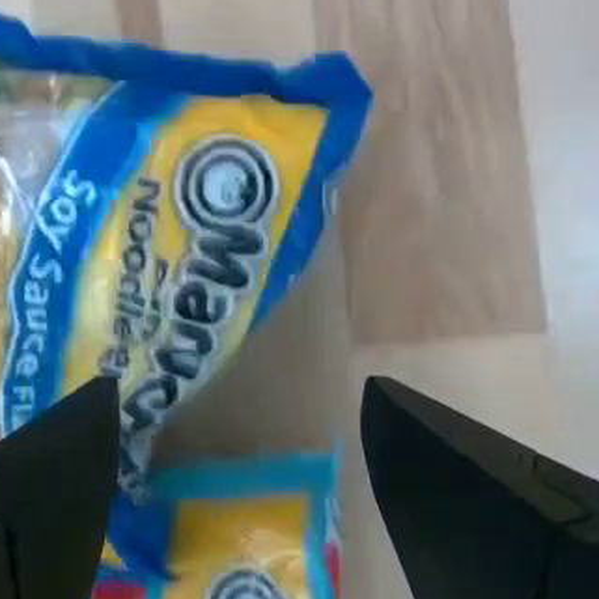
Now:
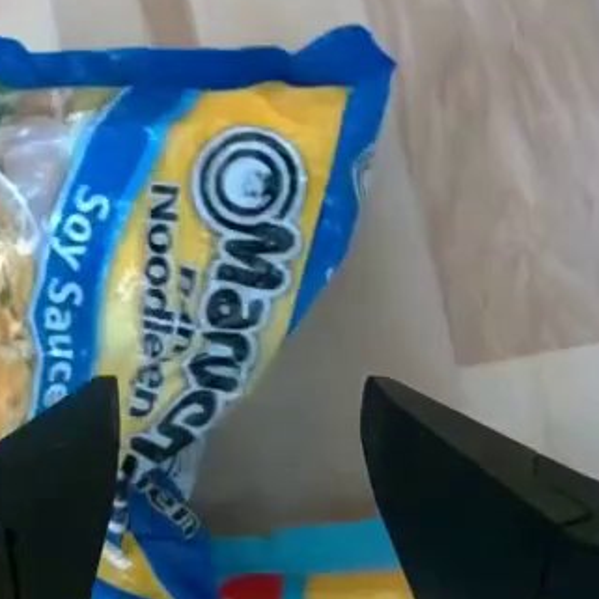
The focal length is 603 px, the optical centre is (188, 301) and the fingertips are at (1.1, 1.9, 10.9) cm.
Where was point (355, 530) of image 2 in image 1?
[265, 463]
